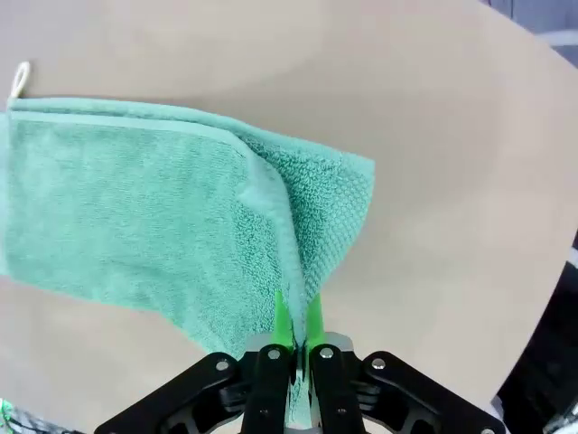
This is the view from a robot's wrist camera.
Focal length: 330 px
Question: I want to know how far the surface at x=433, y=216 is from the camera.
[A] 6 inches
[B] 11 inches
Answer: B

Question: distance from the surface at x=499, y=19 to the surface at x=397, y=287?
[A] 11 inches
[B] 82 inches
[C] 42 inches
[D] 22 inches
Answer: A

Question: From the viewpoint of this shot, is the surface at x=498, y=244 under 30 inches away?
[A] No
[B] Yes
Answer: B

